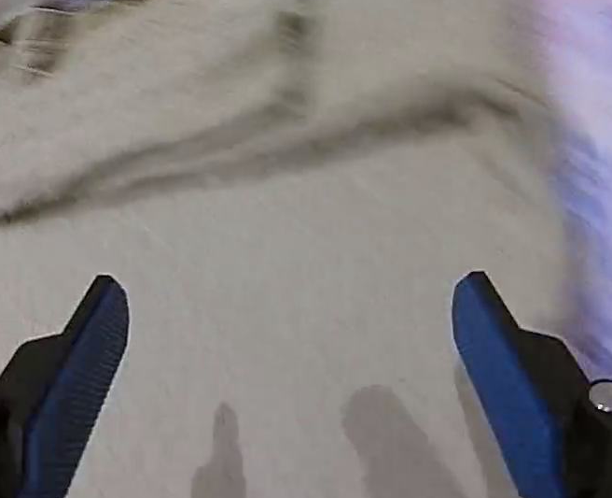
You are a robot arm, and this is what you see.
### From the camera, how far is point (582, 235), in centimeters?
Around 16.9 cm

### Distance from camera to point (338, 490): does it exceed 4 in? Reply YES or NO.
YES

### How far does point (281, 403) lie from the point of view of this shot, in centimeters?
Around 18.6 cm

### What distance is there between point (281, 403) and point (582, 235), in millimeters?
Around 111 mm

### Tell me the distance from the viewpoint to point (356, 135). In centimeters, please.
Around 22.2 cm

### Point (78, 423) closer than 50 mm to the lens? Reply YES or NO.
NO

